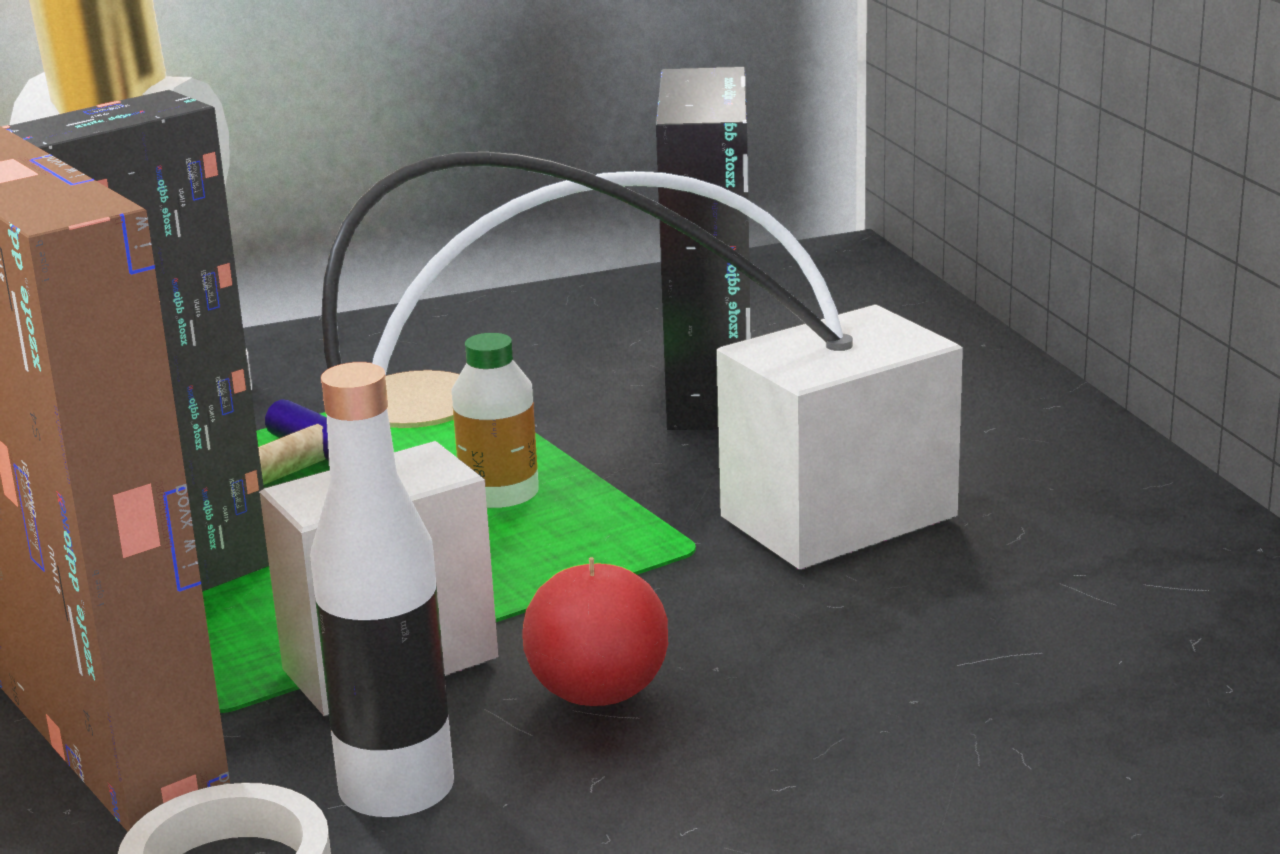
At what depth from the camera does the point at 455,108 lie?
1722 millimetres

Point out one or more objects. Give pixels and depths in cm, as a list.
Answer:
- box (689, 269): 139.6 cm

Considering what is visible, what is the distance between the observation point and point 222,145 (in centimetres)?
146.7

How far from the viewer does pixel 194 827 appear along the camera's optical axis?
1.02 metres

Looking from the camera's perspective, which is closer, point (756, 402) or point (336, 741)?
point (336, 741)

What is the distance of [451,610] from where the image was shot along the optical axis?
1139 millimetres

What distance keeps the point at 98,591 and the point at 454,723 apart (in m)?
0.23

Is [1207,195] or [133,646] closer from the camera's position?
[133,646]

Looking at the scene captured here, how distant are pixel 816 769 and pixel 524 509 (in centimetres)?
34.6

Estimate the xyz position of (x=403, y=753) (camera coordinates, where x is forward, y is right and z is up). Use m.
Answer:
(1.025, -0.118, -0.163)

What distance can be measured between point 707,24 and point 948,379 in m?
0.61

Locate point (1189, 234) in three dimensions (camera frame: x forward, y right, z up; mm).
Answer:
(1336, 358, 125)

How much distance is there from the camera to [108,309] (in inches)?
36.66

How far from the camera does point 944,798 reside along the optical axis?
103.5cm

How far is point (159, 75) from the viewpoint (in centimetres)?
141.0

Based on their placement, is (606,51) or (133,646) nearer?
(133,646)

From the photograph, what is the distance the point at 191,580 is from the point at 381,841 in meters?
0.16

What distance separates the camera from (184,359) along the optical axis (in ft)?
3.92
